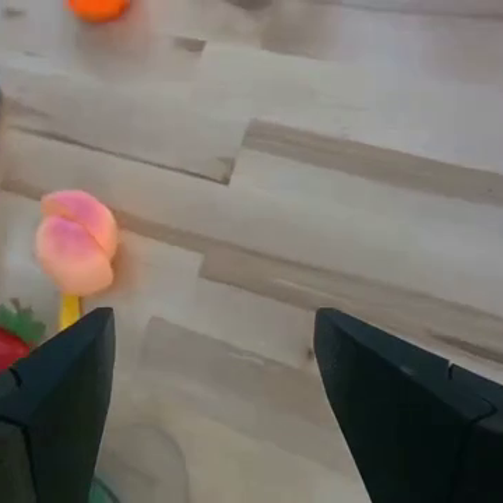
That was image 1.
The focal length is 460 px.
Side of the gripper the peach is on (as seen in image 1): left
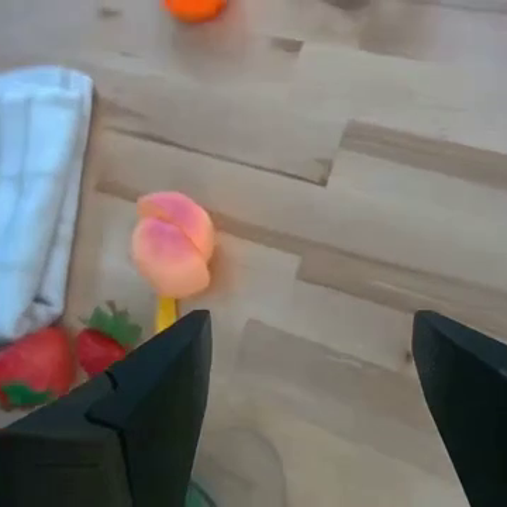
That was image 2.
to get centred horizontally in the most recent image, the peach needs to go right.
